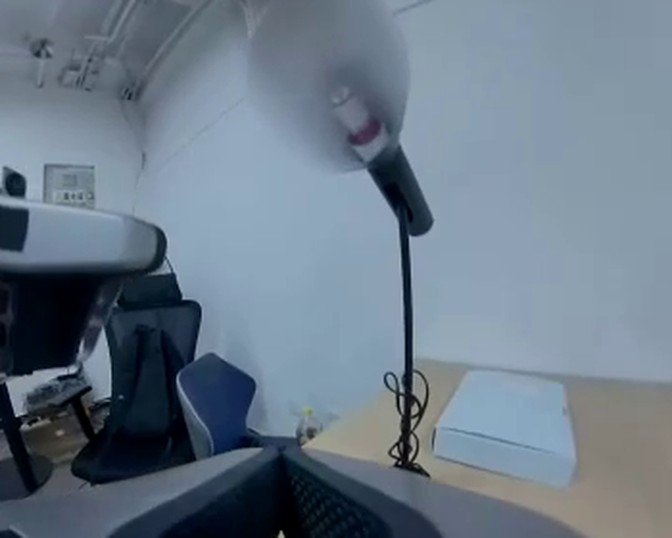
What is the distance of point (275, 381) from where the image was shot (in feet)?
4.82

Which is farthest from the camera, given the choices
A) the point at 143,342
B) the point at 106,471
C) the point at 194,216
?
the point at 194,216

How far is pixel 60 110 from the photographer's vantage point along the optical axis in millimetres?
1722

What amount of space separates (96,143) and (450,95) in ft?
9.12

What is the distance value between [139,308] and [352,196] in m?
1.13

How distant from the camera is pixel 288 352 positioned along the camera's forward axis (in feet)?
4.62

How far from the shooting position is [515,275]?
86.7cm

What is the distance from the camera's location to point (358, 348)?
1.19 meters

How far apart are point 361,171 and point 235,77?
43.74 inches

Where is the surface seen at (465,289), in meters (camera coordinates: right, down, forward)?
(0.436, 0.061, 0.956)

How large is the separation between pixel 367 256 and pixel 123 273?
1.06 m

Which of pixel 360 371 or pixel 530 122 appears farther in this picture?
pixel 360 371

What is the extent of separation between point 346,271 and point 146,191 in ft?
7.22

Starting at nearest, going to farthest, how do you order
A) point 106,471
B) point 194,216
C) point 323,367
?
1. point 106,471
2. point 323,367
3. point 194,216

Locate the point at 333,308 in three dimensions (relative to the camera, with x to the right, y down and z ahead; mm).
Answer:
(-11, 169, 1248)

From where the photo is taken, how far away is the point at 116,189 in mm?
2172

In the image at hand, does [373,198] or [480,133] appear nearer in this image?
[480,133]

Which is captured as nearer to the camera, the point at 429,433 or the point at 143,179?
the point at 429,433

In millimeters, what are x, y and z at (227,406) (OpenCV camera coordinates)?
(-355, 456, 849)

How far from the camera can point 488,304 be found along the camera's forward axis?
0.92 meters

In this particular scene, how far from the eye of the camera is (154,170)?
2.20 meters

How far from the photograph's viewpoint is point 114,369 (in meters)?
0.99

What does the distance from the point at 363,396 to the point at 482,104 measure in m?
1.19
